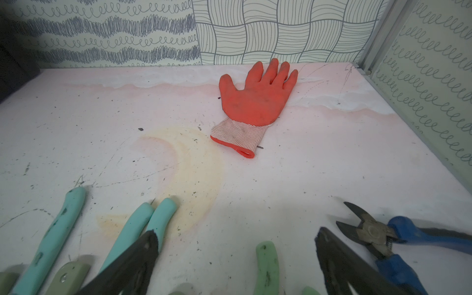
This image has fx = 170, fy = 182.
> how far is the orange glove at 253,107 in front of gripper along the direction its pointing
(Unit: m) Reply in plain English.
Only counting the approach direction, the orange glove at 253,107 is forward of the fingertip plane by 0.180 m.
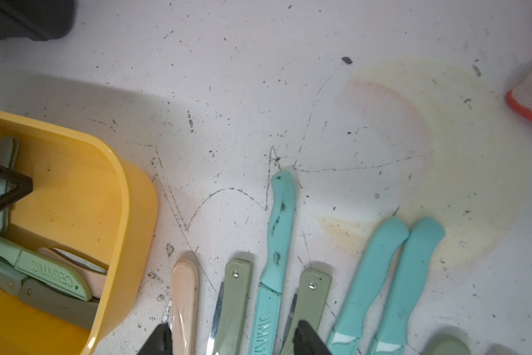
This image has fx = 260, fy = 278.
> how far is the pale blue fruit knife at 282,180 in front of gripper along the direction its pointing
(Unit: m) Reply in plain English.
Only counting the approach direction, the pale blue fruit knife at 282,180 is forward of the fingertip plane by 0.122 m.
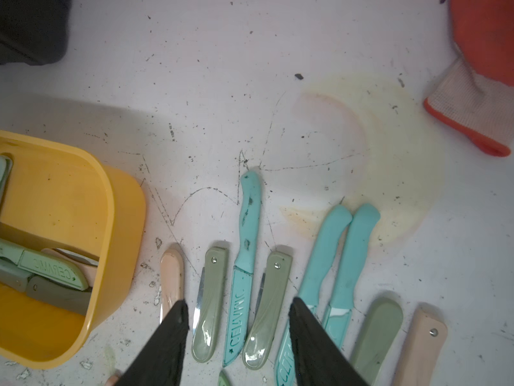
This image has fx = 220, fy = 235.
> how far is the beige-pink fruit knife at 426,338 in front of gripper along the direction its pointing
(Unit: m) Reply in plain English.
Only counting the approach direction, the beige-pink fruit knife at 426,338 is forward of the fingertip plane by 0.042 m.
